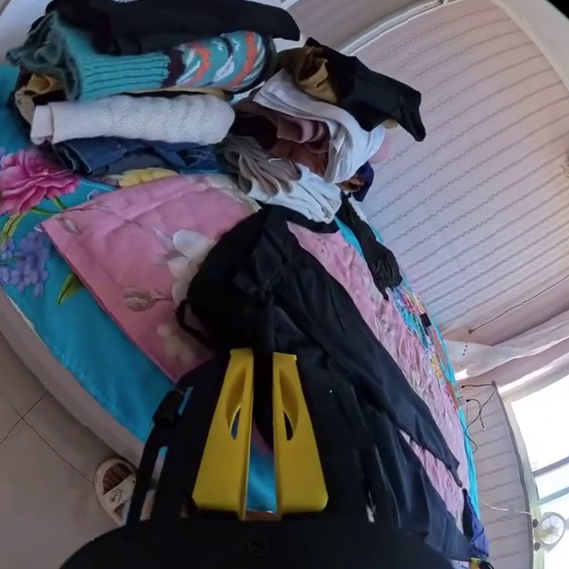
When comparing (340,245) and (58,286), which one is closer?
(58,286)

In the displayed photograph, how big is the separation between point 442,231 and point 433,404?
1928 mm

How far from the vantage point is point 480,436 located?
179.5 centimetres

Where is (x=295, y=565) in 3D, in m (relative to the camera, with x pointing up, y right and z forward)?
(-0.056, 0.004, 0.029)

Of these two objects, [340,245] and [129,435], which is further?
[340,245]

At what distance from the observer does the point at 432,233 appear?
2.313 meters

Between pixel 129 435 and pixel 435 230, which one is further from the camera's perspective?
pixel 435 230

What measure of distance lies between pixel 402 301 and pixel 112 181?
158.8 centimetres

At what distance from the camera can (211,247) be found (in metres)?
0.370

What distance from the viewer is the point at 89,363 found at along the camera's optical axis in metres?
0.226

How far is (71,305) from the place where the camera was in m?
0.227

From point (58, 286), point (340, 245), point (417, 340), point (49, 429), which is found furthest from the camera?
point (417, 340)

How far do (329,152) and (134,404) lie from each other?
55.0 cm

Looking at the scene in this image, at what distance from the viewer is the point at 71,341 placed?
0.732 ft

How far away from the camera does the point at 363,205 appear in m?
2.369

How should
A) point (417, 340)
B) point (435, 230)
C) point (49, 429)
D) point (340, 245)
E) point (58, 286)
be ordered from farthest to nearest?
point (435, 230) → point (417, 340) → point (340, 245) → point (49, 429) → point (58, 286)

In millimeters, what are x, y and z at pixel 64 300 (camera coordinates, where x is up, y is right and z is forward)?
(-2, -251, 225)

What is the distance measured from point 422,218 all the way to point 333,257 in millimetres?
1988

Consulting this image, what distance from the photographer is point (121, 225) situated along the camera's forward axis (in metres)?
0.280

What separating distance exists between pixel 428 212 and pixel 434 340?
4.031ft

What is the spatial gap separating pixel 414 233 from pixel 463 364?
154.9cm

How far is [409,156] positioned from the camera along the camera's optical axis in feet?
6.931

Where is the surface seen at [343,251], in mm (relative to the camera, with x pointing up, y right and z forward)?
(130, 222, 959)
